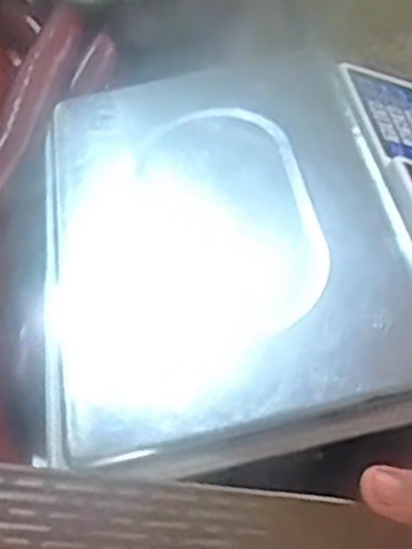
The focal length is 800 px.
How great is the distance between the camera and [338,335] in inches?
18.20

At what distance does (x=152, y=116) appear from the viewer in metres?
0.618

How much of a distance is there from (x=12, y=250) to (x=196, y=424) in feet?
0.680

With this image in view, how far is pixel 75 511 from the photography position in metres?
0.299

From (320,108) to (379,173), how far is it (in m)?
0.066

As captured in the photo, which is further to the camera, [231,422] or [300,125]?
[300,125]

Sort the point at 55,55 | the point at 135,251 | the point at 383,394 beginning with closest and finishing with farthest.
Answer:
the point at 383,394 < the point at 135,251 < the point at 55,55

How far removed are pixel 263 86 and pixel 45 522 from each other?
410mm

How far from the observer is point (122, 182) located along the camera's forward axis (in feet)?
1.888

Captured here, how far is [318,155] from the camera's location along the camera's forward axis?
1.745ft

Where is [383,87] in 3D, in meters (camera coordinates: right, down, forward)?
(0.153, -0.162, 0.676)

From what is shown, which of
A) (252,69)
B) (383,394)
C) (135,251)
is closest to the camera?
(383,394)

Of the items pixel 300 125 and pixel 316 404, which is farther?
pixel 300 125

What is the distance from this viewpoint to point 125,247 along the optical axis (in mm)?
565

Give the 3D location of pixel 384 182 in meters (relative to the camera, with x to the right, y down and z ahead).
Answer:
(0.124, -0.064, 0.548)

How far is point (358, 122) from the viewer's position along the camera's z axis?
23.36 inches

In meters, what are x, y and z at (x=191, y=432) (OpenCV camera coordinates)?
(-0.007, 0.084, 0.440)

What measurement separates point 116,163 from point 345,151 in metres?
0.166

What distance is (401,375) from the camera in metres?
0.442

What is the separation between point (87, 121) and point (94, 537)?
38.5 centimetres

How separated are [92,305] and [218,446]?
6.22 inches

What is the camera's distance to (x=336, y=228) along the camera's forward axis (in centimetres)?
50.1

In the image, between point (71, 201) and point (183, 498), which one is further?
point (71, 201)
